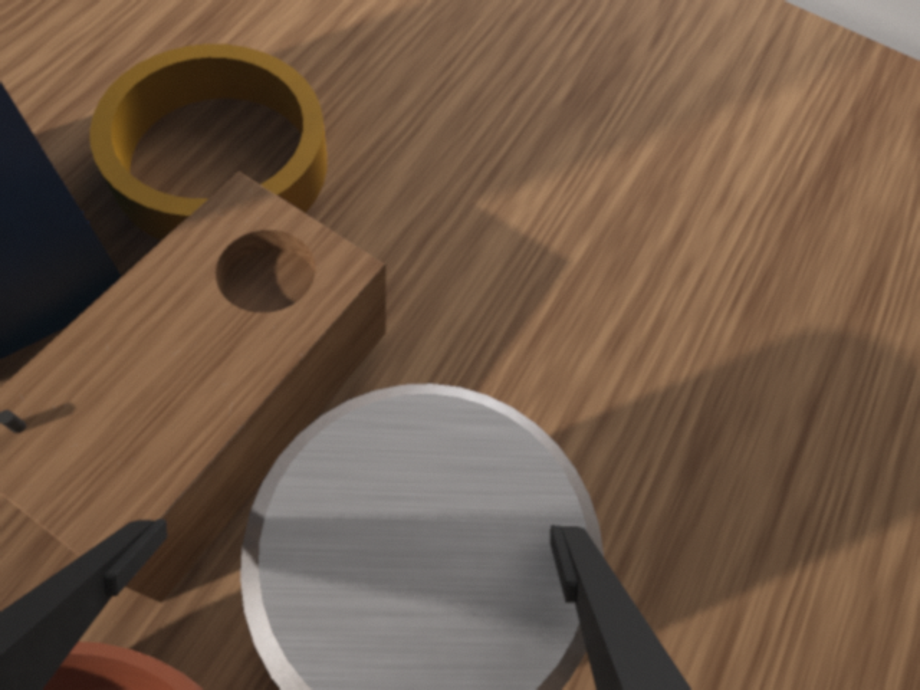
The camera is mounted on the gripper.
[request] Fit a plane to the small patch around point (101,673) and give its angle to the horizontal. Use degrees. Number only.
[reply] 72
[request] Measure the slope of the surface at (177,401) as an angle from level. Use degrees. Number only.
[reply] 0
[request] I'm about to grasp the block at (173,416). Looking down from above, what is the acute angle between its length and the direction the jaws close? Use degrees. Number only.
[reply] 57
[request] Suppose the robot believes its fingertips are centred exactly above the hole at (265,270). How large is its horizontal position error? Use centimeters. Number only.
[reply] 10.4
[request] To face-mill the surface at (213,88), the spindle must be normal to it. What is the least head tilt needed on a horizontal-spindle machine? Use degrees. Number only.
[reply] 0
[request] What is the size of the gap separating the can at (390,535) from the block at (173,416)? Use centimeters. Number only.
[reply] 3.1
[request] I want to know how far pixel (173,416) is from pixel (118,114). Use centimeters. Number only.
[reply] 15.4
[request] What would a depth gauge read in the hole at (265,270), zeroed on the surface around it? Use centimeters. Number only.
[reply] 1.1
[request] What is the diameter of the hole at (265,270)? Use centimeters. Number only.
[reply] 3.2
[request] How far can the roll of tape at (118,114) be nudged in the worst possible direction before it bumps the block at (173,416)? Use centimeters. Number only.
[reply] 0.4
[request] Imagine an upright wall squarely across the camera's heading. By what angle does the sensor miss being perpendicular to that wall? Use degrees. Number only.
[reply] 27
